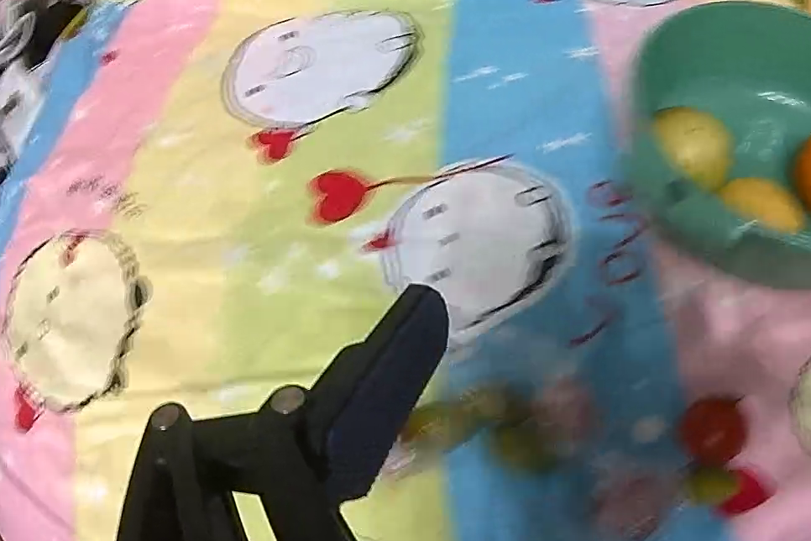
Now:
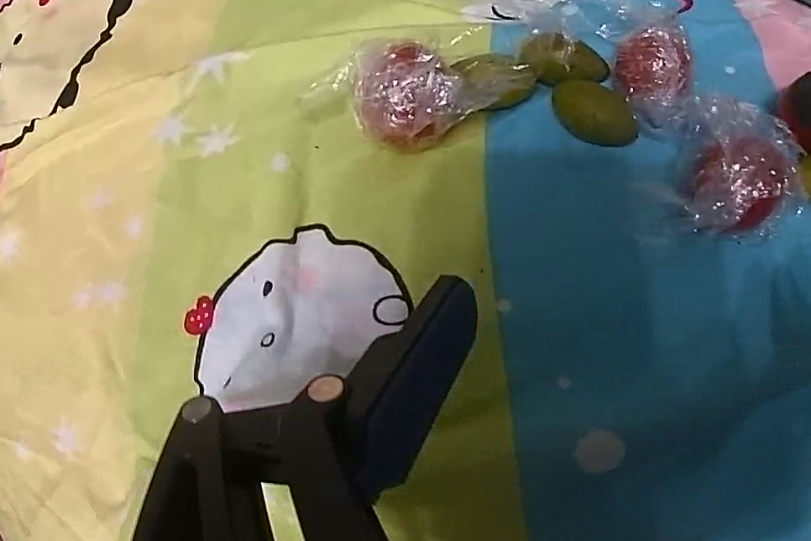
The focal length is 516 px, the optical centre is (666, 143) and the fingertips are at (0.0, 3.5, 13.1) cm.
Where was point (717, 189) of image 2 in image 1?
[607, 528]
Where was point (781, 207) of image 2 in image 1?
[667, 521]
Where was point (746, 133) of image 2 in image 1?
[640, 473]
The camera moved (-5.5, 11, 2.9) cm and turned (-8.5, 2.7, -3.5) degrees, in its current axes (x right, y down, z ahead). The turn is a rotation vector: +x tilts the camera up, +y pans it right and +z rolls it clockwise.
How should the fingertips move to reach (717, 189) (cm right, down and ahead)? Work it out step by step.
In image 1: (607, 528)
Lens distortion: too large to triangulate
Depth ≈ 15.2 cm
Right of the camera = (x − centre x) × depth / focal length = (717 − 666) × 15.2 / 516 = 1.5 cm
Down from the camera = (y − centre y) × depth / focal length = (189 − 143) × 15.2 / 516 = 1.4 cm
From the fingertips = (right, down, depth) − fingertips = (1.5, 1.4, 15.2) − (0.0, 3.5, 13.1) = (1.5, -2.1, 2.1) cm
Between the fingers? no
